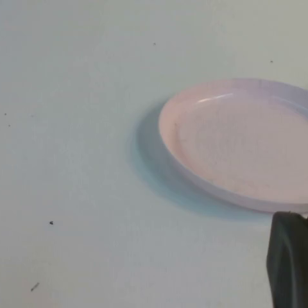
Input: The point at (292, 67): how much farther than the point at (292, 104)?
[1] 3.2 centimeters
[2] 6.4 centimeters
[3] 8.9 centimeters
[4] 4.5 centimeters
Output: [3]
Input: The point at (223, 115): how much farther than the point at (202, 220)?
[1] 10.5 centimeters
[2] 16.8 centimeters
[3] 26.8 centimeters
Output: [1]
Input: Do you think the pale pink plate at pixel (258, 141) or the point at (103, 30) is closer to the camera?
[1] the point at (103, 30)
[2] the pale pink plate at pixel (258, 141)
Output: [2]
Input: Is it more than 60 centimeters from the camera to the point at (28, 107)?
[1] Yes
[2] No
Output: [2]
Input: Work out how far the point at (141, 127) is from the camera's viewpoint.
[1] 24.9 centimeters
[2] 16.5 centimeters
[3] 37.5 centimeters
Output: [3]
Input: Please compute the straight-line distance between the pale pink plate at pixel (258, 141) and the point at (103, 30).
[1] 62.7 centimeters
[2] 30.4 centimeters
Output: [2]
